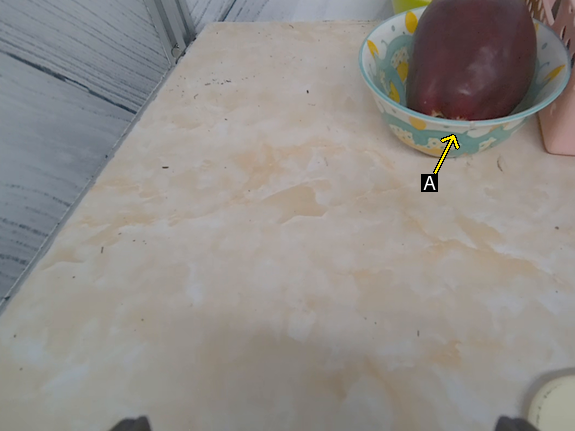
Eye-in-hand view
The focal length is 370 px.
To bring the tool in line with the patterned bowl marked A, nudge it right.
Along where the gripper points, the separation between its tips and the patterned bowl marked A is 13.4 centimetres.
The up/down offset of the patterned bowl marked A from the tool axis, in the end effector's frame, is 3.2 centimetres up.
